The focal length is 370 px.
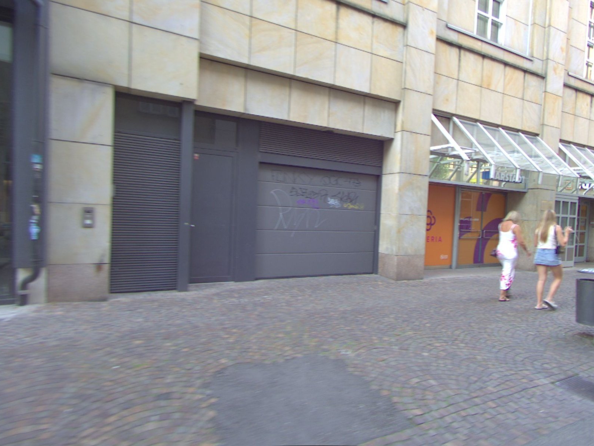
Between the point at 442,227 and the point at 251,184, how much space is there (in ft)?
19.2

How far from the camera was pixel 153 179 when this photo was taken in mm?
6203

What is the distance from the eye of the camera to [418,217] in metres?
8.37

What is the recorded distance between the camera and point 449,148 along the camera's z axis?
8.95 metres

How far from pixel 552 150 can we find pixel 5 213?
12886 mm

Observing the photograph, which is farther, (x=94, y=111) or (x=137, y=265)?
(x=137, y=265)

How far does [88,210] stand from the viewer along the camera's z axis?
5555 mm

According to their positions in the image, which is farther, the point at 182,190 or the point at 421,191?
the point at 421,191

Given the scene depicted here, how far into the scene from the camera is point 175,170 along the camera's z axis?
250 inches

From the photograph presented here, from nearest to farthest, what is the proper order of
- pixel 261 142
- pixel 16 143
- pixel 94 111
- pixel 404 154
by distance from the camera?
pixel 16 143
pixel 94 111
pixel 261 142
pixel 404 154

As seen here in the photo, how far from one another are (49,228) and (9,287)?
91 centimetres

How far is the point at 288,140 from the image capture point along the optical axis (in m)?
7.52

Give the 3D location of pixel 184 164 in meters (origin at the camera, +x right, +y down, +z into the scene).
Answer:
(-1.87, -0.95, 6.25)

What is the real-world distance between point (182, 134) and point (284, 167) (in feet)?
7.35

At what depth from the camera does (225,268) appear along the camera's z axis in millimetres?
7154

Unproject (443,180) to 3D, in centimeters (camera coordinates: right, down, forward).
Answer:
(376, -104, 916)

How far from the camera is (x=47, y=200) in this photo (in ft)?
17.5

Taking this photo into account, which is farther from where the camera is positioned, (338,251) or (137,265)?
(338,251)

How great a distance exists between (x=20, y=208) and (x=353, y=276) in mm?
5967

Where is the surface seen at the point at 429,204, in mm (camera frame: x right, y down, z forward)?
(3665, -478, 9882)

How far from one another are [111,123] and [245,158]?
2.28 metres

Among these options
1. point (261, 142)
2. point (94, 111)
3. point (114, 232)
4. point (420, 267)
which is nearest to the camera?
point (94, 111)

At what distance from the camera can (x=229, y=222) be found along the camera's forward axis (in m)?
7.15
